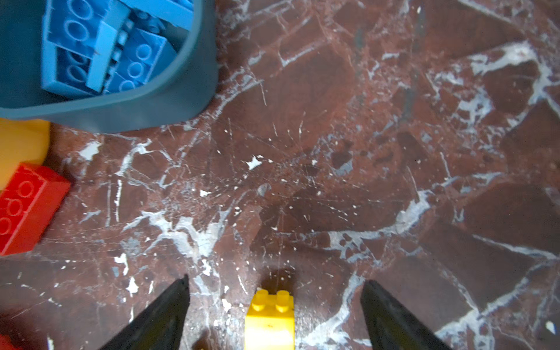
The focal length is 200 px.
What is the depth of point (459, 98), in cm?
16.4
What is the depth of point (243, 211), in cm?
16.7
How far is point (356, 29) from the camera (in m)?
0.179
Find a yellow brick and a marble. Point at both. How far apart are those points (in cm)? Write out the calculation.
Yellow brick: at (270, 318), depth ≈ 12.6 cm
Marble: at (333, 152), depth ≈ 16.7 cm
Gap in the image plane ≈ 11.6 cm
Depth gap = 16.7 - 12.6 = 4.1 cm
Total distance = √(gap in the image plane² + depth gap²) = √(11.6² + 4.1²) = 12.3 cm
